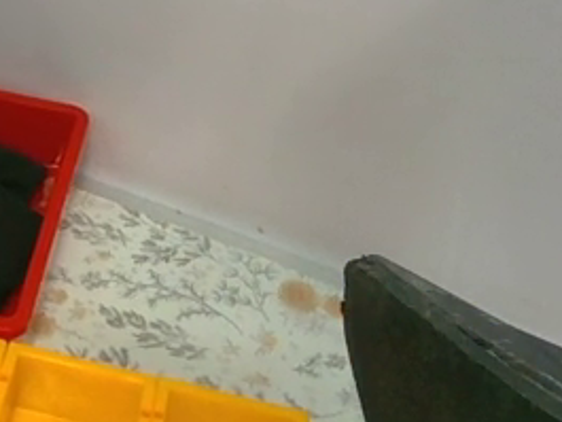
In this image, the depth of the spot at column 560, row 230 is roughly 34.5 in.
Seen from the camera, the spot at column 208, row 153 lies at a depth of 35.8 in.
The camera sees the spot at column 357, row 213 at a depth of 36.1 in.
The depth of the spot at column 446, row 157 is 33.6 in.
In camera coordinates, the spot at column 183, row 236 has a depth of 36.7 in.
The spot at column 98, row 126 has a depth from the camera of 36.2 in.
The spot at column 183, row 236 and the spot at column 357, row 213 are 6.8 in apart.
